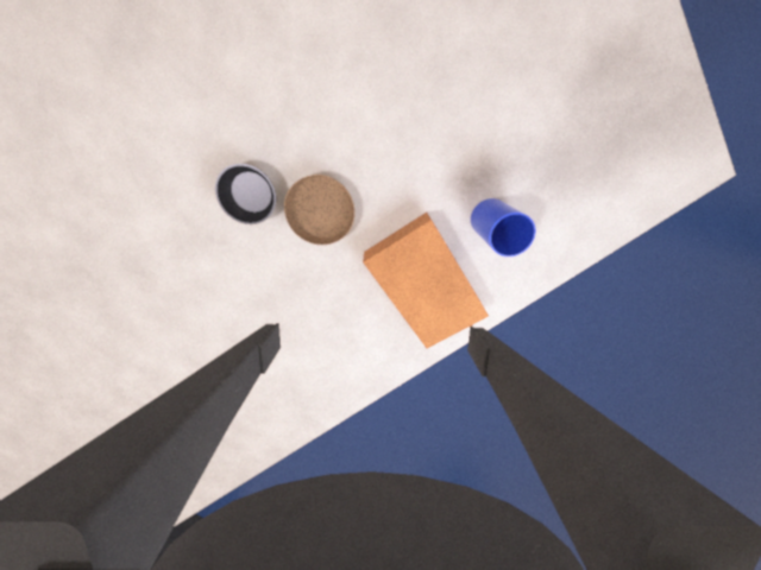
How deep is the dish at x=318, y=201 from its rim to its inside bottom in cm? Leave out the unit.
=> 2
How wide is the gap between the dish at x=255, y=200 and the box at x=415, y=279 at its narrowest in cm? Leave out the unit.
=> 14
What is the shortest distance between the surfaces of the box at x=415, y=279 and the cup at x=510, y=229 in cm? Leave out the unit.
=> 4
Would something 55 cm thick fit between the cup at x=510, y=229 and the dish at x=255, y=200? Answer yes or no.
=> no
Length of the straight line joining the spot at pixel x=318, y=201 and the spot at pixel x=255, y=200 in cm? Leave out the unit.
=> 9
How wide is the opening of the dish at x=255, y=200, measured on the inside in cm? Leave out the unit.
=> 8
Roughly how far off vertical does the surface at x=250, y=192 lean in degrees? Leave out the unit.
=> 90
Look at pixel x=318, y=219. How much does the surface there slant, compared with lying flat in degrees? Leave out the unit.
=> 0
